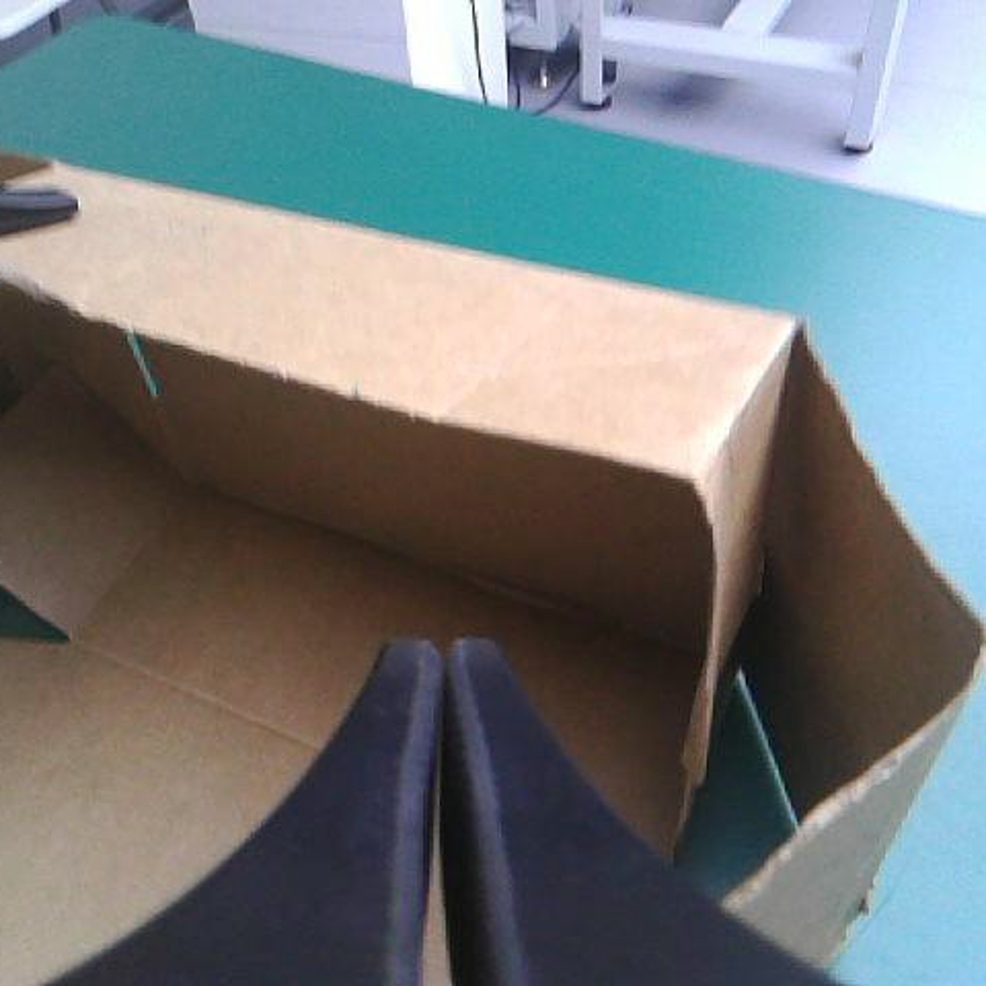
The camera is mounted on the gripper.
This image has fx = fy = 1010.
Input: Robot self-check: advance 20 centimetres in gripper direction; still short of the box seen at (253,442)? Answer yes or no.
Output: Yes.
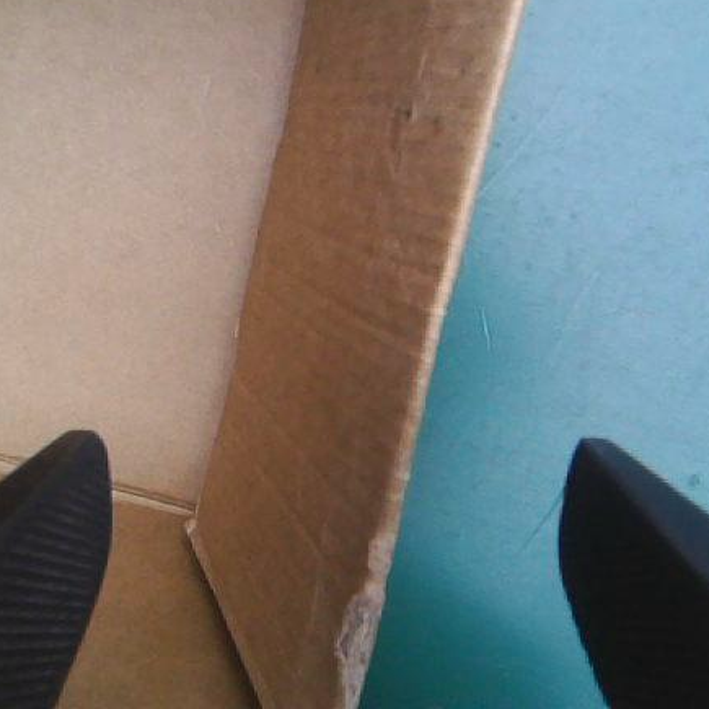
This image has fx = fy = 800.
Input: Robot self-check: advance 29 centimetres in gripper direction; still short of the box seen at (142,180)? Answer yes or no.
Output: No.
